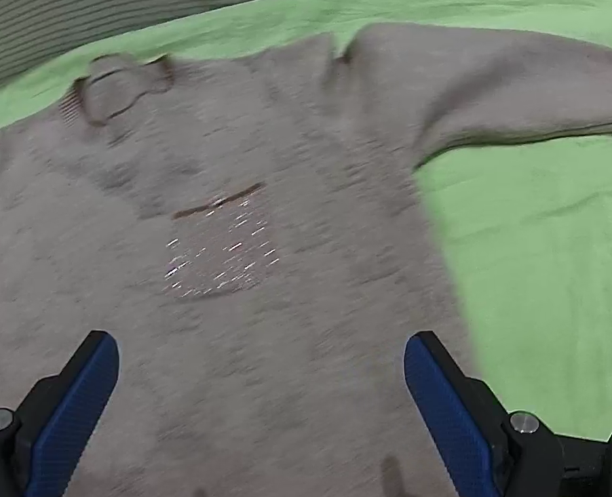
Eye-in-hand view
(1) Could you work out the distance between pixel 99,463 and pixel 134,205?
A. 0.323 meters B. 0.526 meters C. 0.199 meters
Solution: C. 0.199 meters
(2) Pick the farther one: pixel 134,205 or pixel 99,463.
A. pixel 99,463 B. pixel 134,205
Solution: B. pixel 134,205
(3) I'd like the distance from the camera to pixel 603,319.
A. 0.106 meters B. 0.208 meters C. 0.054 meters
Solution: B. 0.208 meters
